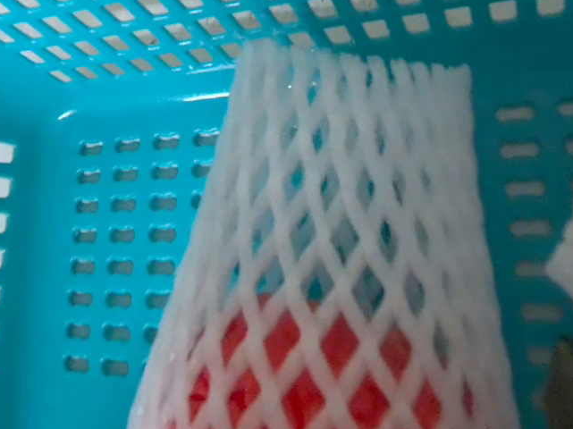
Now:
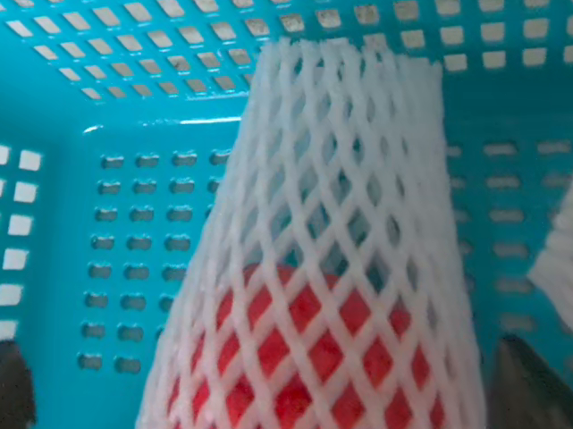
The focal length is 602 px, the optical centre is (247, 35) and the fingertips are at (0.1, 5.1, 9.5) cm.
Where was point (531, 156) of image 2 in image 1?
[552, 119]
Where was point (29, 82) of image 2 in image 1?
out of view
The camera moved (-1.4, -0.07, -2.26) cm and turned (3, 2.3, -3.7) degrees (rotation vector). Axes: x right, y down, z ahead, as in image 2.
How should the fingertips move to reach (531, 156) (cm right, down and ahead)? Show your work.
Match in image 1: (552, 119)
Lens distortion: small
Without the rotation = (552, 119) rotated by (-3, -2.3, 3.7) degrees = (518, 168)
Disparity in x = 518 - 531 = -13 px
Pixels from centre = 518 - 247 = 271 px
Depth = (focal length * move right - pixels from centre * move ahead) / disparity = (602 * (-1.4) - 271 * (-2.26)) / (-13) = (-842.8 - (-612.46)) / (-13) = -230.34 / (-13) = 17.7 cm
Right of the camera ≈ 8.4 cm
Down from the camera ≈ 3.4 cm
From the fingertips = (right, down, depth) - fingertips = (8.4, 3.4, 17.7) - (0.1, 5.1, 9.5) = (8.3, -1.7, 8.2) cm
Would the fingertips close on that exact spot? no
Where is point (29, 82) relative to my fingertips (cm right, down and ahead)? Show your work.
Match in image 1: out of view, so can't triangulate
Depth by eye ≈ 20.8 cm
Right of the camera = (x - centre x) * depth / focal length = (29 - 247) * 20.8 / 602 = -7.5 cm
Down from the camera = (y - centre y) * depth / focal length = (82 - 35) * 20.8 / 602 = 1.6 cm
From the fingertips = (right, down, depth) - fingertips = (-7.5, 1.6, 20.8) - (0.1, 5.1, 9.5) = (-7.6, -3.5, 11.3) cm
Would the fingertips close on that exact spot? no
